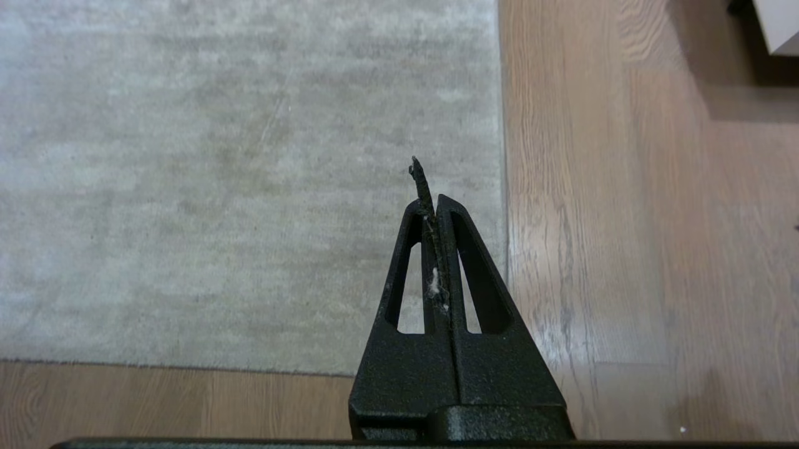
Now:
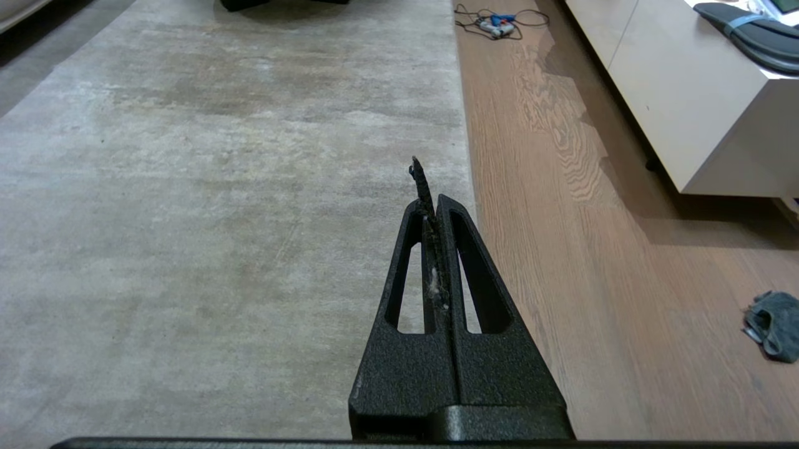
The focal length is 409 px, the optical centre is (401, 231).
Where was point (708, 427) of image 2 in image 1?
[730, 331]
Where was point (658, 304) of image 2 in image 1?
[704, 196]
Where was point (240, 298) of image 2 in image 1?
[225, 189]
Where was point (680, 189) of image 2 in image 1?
[772, 50]
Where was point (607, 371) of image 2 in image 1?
[632, 272]
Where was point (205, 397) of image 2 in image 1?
[201, 299]
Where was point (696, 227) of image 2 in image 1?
[773, 97]
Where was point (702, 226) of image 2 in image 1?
[782, 95]
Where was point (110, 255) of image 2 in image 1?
[69, 138]
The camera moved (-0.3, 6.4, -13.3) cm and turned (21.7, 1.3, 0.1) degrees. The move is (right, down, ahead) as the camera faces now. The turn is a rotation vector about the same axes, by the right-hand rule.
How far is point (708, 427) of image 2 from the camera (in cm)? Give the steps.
In image 1: (730, 331)
Lens distortion: small
Without the rotation = (730, 331) rotated by (-21.7, -1.3, -0.1) degrees = (775, 517)
Disparity in y = 517 - 427 = 90 px
Pixels from centre = 517 - 231 = 286 px
Depth = (focal length · move down - pixels from centre · move ahead) / disparity = (409 · 6.4 - 286 · (-13.3)) / 90 = (2617.6 - (-3803.8)) / 90 = 6421.4 / 90 = 71.3 cm
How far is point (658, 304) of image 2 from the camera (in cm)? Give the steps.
In image 1: (704, 196)
Lens distortion: small
Without the rotation = (704, 196) rotated by (-21.7, -1.3, -0.1) degrees = (702, 353)
Disparity in y = 353 - 304 = 49 px
Pixels from centre = 353 - 231 = 122 px
Depth = (focal length · move down - pixels from centre · move ahead) / disparity = (409 · 6.4 - 122 · (-13.3)) / 49 = (2617.6 - (-1622.6)) / 49 = 4240.2 / 49 = 86.5 cm
